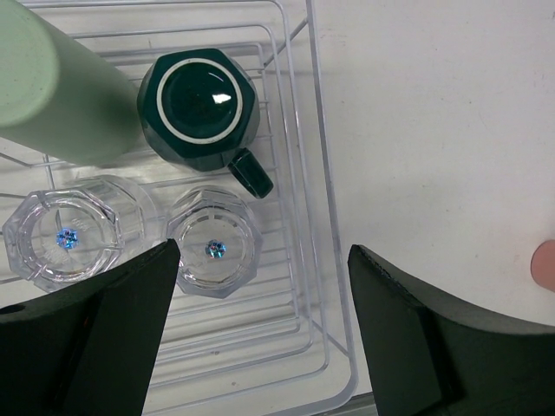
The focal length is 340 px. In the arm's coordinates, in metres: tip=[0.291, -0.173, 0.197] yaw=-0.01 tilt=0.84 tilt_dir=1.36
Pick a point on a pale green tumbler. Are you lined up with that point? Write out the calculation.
Pale green tumbler: pixel (68, 107)
Spot straight below the gripper: (242, 230)
Gap right in the image ≈ -0.094 m
Gap up in the image ≈ 0.067 m
Image right, in the arm's axes = (cos(yaw), sin(yaw)) = (cos(-0.01), sin(-0.01)) = (1.000, -0.010)
Image up, in the arm's axes = (-sin(yaw), cos(yaw)) = (0.010, 1.000)
Move = gap right * image right + gap up * image up = -0.094 * (1.000, -0.010) + 0.067 * (0.010, 1.000) = (-0.093, 0.068) m
New position = tip + move = (0.291, -0.173) + (-0.093, 0.068) = (0.198, -0.105) m
Distance to move = sqrt((-0.093)^2 + 0.068^2) = 0.115 m
Lined up (within 0.02 m)? 0.115 >= 0.02, so no
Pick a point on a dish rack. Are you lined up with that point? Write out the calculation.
Dish rack: pixel (266, 350)
Spot straight below the gripper: (242, 230)
Gap right in the image ≈ 0.039 m
Gap up in the image ≈ -0.142 m
Image right, in the arm's axes = (cos(yaw), sin(yaw)) = (cos(-0.01), sin(-0.01)) = (1.000, -0.010)
Image up, in the arm's axes = (-sin(yaw), cos(yaw)) = (0.010, 1.000)
Move = gap right * image right + gap up * image up = 0.039 * (1.000, -0.010) + (-0.142) * (0.010, 1.000) = (0.038, -0.142) m
New position = tip + move = (0.291, -0.173) + (0.038, -0.142) = (0.329, -0.315) m
Distance to move = sqrt(0.038^2 + (-0.142)^2) = 0.147 m
Lined up (within 0.02 m)? 0.147 >= 0.02, so no
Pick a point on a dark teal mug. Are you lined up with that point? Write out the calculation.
Dark teal mug: pixel (197, 101)
Spot straight below the gripper: (242, 230)
Gap right in the image ≈ -0.029 m
Gap up in the image ≈ 0.075 m
Image right, in the arm's axes = (cos(yaw), sin(yaw)) = (cos(-0.01), sin(-0.01)) = (1.000, -0.010)
Image up, in the arm's axes = (-sin(yaw), cos(yaw)) = (0.010, 1.000)
Move = gap right * image right + gap up * image up = -0.029 * (1.000, -0.010) + 0.075 * (0.010, 1.000) = (-0.028, 0.075) m
New position = tip + move = (0.291, -0.173) + (-0.028, 0.075) = (0.263, -0.098) m
Distance to move = sqrt((-0.028)^2 + 0.075^2) = 0.080 m
Lined up (within 0.02 m)? 0.080 >= 0.02, so no
